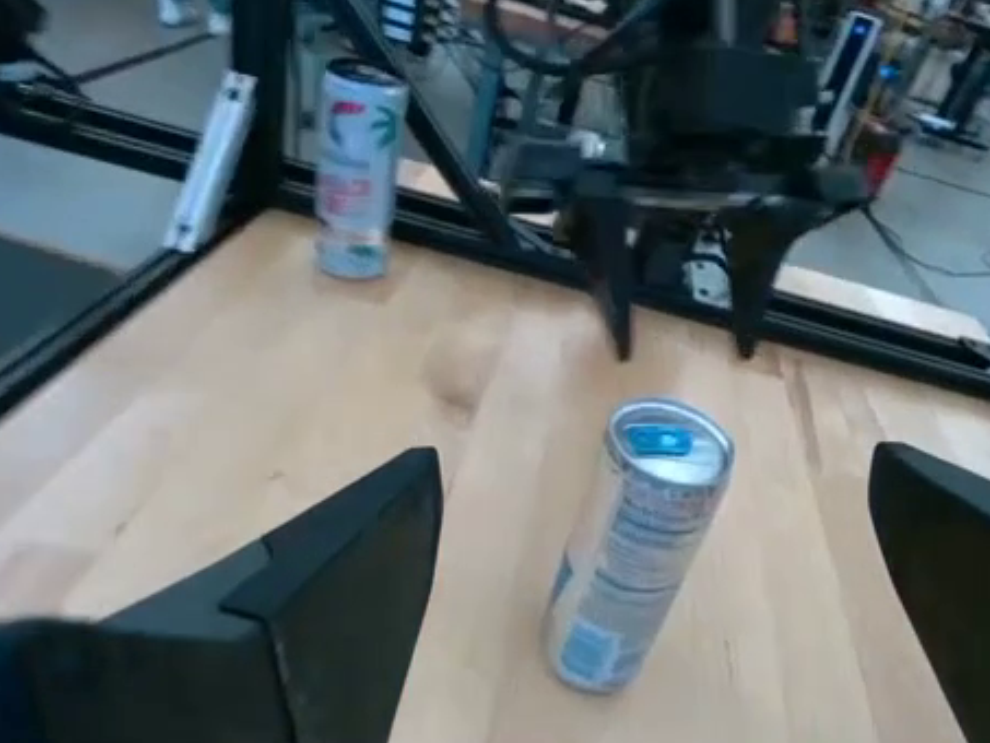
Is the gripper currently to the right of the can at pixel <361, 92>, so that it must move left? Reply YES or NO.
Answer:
YES
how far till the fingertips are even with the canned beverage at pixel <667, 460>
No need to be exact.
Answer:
About 5 inches along the axis.
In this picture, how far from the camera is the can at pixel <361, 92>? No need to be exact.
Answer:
Its depth is about 19 inches.
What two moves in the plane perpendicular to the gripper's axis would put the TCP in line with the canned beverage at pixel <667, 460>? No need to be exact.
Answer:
To line the gripper up with the canned beverage at pixel <667, 460> in its own frame, it should move 1 inch to the right and 3 inches down.
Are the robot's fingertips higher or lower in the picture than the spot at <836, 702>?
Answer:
The robot's fingertips are higher in the picture.
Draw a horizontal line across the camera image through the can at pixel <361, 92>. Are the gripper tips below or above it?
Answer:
The gripper tips appear below the can at pixel <361, 92> in the camera image.
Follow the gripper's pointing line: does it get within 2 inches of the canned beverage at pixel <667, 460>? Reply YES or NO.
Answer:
NO
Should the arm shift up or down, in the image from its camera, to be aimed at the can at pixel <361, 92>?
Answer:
Head up to aim at the can at pixel <361, 92>.
